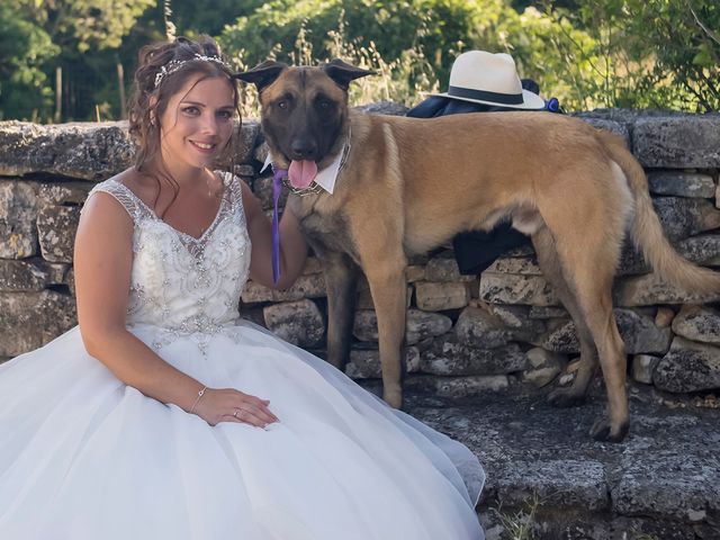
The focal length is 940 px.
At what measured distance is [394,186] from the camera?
3.59 meters

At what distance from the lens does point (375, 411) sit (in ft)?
9.82

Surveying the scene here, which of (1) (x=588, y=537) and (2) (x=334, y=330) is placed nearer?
(1) (x=588, y=537)

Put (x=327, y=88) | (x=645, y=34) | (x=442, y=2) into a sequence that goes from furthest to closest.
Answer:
(x=442, y=2) > (x=645, y=34) > (x=327, y=88)

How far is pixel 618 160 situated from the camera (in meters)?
3.52

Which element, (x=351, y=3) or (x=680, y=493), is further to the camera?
(x=351, y=3)

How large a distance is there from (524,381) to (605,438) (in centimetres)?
57

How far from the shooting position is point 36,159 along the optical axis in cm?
372

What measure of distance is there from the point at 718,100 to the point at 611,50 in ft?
2.82

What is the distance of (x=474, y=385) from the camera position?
3.93 meters

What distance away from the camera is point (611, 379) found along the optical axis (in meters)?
3.47

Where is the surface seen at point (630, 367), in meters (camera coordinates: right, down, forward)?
(1.12, 0.40, 3.87)

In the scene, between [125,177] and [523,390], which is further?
[523,390]

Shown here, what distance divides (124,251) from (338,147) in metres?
1.01

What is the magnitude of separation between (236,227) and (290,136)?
457mm

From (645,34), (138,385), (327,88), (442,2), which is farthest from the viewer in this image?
(442,2)

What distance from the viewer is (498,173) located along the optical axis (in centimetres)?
358

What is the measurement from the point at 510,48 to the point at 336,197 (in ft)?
17.6

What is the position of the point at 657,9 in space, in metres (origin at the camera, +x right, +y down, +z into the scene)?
(1.47, -1.29, 4.64)

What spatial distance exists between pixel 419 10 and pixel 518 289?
19.3 feet

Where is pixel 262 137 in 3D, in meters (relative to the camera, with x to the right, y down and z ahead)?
(-0.40, -0.55, 3.87)

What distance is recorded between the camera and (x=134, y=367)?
8.84ft

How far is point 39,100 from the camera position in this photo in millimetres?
11906
